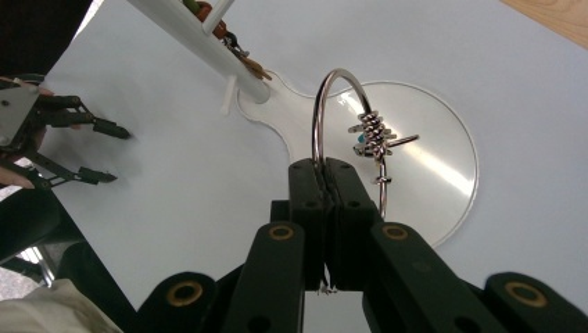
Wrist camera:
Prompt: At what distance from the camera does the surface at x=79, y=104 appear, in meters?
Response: Around 0.343 meters.

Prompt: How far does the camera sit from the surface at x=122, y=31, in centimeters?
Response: Around 40.8 centimeters.

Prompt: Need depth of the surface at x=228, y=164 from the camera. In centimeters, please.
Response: Around 34.2 centimeters.

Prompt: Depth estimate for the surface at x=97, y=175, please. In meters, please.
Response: Around 0.340 meters.

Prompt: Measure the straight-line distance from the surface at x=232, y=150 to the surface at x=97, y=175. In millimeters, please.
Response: Around 156 millimeters.

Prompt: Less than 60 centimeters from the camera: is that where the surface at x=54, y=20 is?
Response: No.

